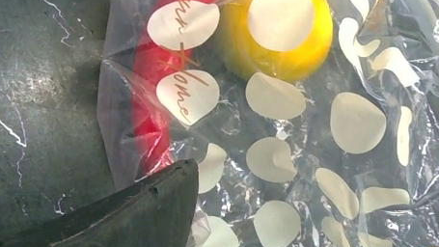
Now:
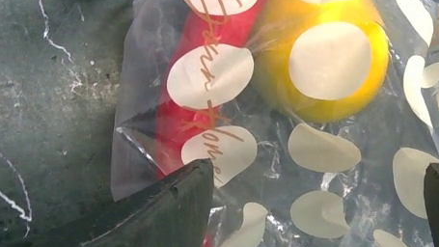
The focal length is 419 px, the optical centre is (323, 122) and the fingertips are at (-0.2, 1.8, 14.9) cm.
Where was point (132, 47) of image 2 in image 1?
[116, 2]
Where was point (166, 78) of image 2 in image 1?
[146, 23]
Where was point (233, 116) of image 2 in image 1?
[200, 59]
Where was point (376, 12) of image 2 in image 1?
out of view
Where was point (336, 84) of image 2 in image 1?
[285, 37]
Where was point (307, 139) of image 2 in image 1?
[261, 87]
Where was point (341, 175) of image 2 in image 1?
[288, 120]
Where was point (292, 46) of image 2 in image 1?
[251, 2]
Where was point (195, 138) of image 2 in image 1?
[168, 77]
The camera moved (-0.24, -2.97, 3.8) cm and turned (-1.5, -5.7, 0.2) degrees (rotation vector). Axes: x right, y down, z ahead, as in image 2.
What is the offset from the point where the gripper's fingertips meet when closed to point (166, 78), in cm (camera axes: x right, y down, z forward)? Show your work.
In image 1: (146, 23)
Lens distortion: small
Corrected for the turn = (146, 23) rotated by (1.5, 5.7, -0.2) degrees = (192, 16)
Disparity in y = 16 - 78 = -62 px
Pixels from centre = 16 - 122 = -106 px
Depth = (focal length * move down - pixels from centre * move ahead) / disparity = (419 * (-2.97) - (-106) * 3.8) / (-62) = (-1244.43 - (-402.8)) / (-62) = -841.63 / (-62) = 13.6 cm
Right of the camera = (x - centre x) * depth / focal length = (166 - 323) * 13.6 / 419 = -5.1 cm
Down from the camera = (y - centre y) * depth / focal length = (78 - 122) * 13.6 / 419 = -1.4 cm
From the fingertips = (right, down, depth) - fingertips = (-5.1, -1.4, 13.6) - (-0.2, 1.8, 14.9) = (-4.9, -3.2, -1.3) cm
If I closed now, would that point be between the fingertips? no
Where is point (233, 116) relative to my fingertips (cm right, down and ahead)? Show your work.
In image 1: (200, 59)
Lens distortion: small
Corrected for the turn = (200, 59) rotated by (1.5, 5.7, -0.2) degrees = (243, 50)
Disparity in y = 50 - 116 = -66 px
Pixels from centre = 50 - 122 = -72 px
Depth = (focal length * move down - pixels from centre * move ahead) / disparity = (419 * (-2.97) - (-72) * 3.8) / (-66) = (-1244.43 - (-273.6)) / (-66) = -970.83 / (-66) = 14.7 cm
Right of the camera = (x - centre x) * depth / focal length = (233 - 323) * 14.7 / 419 = -3.2 cm
Down from the camera = (y - centre y) * depth / focal length = (116 - 122) * 14.7 / 419 = -0.2 cm
From the fingertips = (right, down, depth) - fingertips = (-3.2, -0.2, 14.7) - (-0.2, 1.8, 14.9) = (-3.0, -2.0, -0.2) cm
If I closed now, would that point be between the fingertips? maybe
